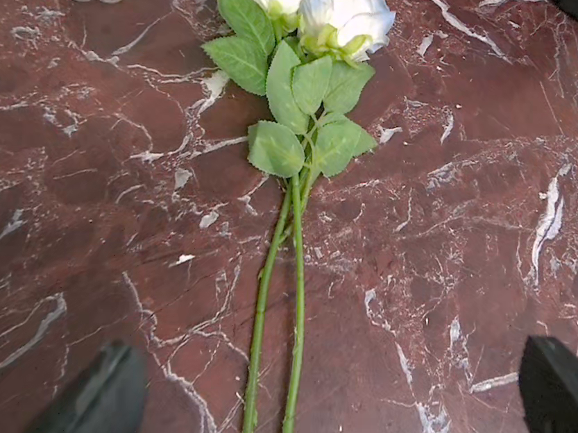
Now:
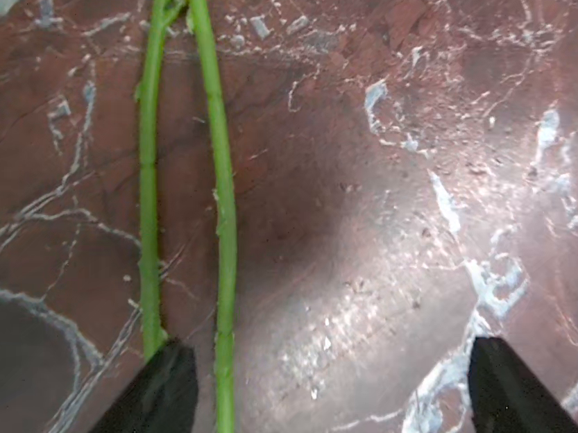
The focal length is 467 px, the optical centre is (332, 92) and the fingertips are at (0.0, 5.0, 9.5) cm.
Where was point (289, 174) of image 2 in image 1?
[326, 332]
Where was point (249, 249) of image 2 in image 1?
[303, 373]
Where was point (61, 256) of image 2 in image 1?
[206, 358]
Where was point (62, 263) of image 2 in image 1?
[206, 363]
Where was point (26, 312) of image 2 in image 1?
[182, 390]
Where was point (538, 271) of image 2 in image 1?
[455, 417]
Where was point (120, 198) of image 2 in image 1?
[241, 330]
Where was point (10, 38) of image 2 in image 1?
[206, 238]
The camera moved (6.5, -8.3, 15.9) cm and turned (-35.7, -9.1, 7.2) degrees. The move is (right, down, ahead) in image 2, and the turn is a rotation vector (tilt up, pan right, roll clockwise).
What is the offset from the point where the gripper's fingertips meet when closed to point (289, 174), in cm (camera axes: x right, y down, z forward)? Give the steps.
Same point in image 1: (326, 332)
Lens distortion: small, but non-square pixels can throw off triangulation
Estimated depth ≈ 15.2 cm
Right of the camera ≈ -1.4 cm
Down from the camera ≈ 2.5 cm
From the fingertips = (right, down, depth) − fingertips = (-1.4, 2.5, 15.2) − (0.0, 5.0, 9.5) = (-1.4, -2.5, 5.7) cm
If I closed now, would that point be between the fingertips? no
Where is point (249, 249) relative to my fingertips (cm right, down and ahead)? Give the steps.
Same point in image 1: (303, 373)
Lens distortion: small, but non-square pixels can throw off triangulation
Estimated depth ≈ 15.0 cm
Right of the camera ≈ -2.7 cm
Down from the camera ≈ 4.7 cm
From the fingertips = (right, down, depth) − fingertips = (-2.7, 4.7, 15.0) − (0.0, 5.0, 9.5) = (-2.7, -0.3, 5.5) cm
If I closed now, would that point be between the fingertips? no
